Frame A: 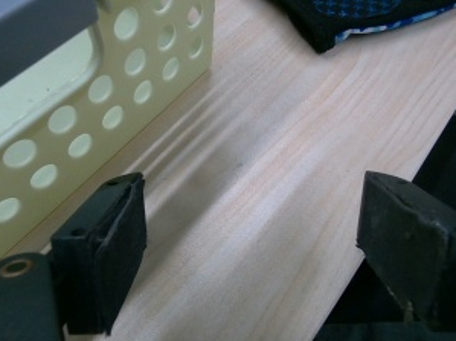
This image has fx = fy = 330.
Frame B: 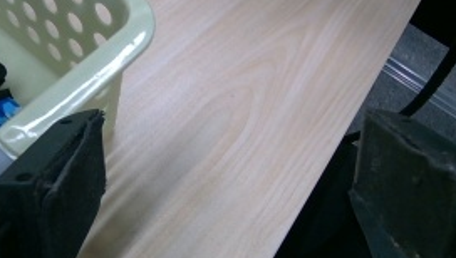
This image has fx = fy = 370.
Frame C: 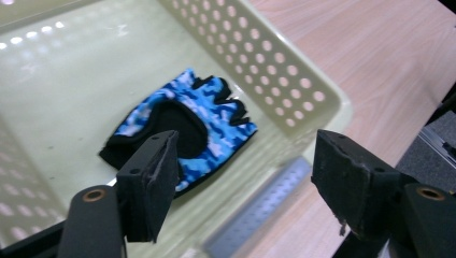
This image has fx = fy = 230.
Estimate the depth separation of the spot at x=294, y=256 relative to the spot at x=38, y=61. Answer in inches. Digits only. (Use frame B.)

3.9

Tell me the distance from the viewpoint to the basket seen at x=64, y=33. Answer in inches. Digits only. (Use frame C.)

9.3

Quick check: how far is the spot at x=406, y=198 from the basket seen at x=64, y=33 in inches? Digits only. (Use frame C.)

11.9

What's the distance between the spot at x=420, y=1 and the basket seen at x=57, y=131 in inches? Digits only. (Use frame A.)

7.2

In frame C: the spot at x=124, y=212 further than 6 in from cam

No.

